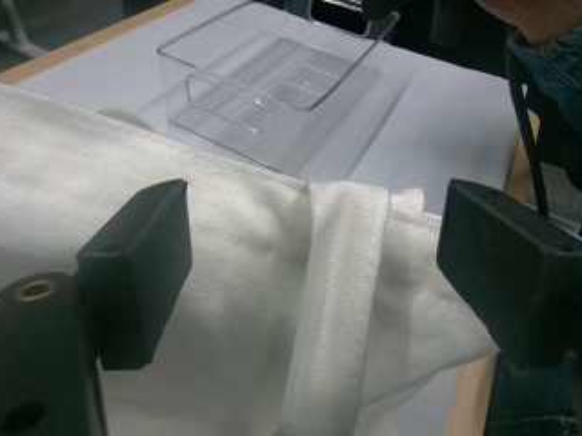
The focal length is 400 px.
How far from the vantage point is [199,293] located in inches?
4.90

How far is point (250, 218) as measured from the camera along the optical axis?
4.98 inches

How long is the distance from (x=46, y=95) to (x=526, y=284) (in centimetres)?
48.1

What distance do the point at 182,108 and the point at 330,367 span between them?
376mm

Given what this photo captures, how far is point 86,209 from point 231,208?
4.1 cm

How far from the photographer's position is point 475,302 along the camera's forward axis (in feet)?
0.29

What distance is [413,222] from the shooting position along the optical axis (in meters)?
0.12

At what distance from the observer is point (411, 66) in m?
0.55

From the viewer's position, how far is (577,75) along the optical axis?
284 mm

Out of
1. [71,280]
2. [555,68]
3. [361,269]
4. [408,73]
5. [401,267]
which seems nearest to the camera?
[71,280]

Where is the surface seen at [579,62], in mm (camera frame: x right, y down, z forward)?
(205, -111, 279)

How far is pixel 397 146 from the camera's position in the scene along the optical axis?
1.390 ft

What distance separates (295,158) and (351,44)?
0.24m

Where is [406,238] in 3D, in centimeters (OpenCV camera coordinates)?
(3.3, 0.6, 11.3)

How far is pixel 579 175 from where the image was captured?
408mm

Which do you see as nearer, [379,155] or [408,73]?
[379,155]

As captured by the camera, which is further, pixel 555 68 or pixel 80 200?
pixel 555 68
